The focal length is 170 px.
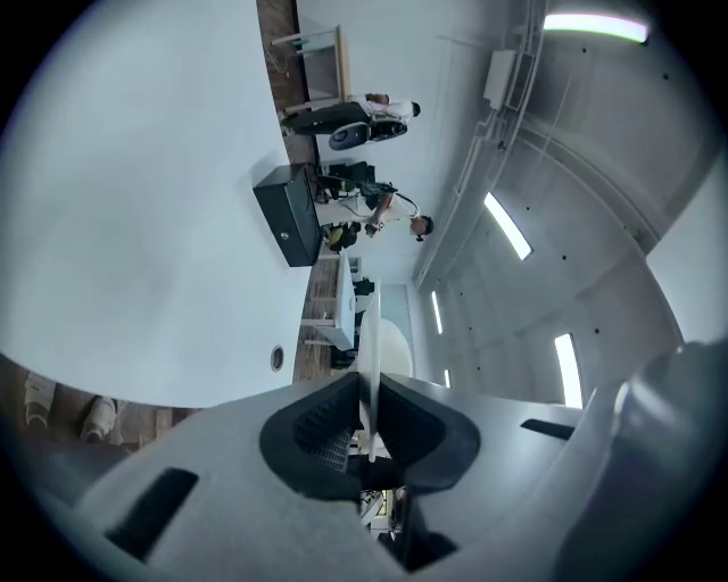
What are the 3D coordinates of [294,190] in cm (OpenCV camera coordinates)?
(-15.2, -21.3, 32.9)

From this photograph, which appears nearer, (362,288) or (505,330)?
(505,330)

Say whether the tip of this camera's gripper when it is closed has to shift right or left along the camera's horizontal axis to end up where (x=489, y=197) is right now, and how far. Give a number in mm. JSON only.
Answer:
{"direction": "right", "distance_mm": 1865}

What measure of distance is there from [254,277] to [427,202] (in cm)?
431.5

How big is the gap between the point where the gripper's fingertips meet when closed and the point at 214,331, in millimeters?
252

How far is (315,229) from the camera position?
0.503 metres

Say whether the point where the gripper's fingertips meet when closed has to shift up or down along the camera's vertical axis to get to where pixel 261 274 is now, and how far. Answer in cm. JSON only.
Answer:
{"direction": "up", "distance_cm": 8.3}

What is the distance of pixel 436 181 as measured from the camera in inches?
126.91

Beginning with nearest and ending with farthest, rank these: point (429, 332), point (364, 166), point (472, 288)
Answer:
point (364, 166) < point (472, 288) < point (429, 332)

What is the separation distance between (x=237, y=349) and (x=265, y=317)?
0.109 meters

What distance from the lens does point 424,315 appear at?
5.345m

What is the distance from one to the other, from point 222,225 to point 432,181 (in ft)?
13.478

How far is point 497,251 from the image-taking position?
10.233ft

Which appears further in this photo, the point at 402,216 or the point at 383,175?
the point at 383,175

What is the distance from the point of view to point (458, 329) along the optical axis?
4607mm

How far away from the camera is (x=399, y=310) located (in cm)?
539.2

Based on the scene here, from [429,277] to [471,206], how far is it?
2.875m

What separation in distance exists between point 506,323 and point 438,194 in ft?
10.393

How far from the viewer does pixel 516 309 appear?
260.0cm

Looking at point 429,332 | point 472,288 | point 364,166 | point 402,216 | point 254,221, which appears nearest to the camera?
point 254,221

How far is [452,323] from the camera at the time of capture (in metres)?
4.988

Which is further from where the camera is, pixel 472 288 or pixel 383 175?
pixel 472 288

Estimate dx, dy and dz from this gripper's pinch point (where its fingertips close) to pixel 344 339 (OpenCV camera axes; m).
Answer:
(-0.222, 0.496, 1.687)

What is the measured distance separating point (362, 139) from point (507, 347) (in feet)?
13.865

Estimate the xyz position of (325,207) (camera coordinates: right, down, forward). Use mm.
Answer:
(-363, -771, 1527)

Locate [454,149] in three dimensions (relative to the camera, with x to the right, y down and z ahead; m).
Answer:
(1.751, -2.700, 2.565)

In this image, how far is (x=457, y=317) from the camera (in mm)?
4720
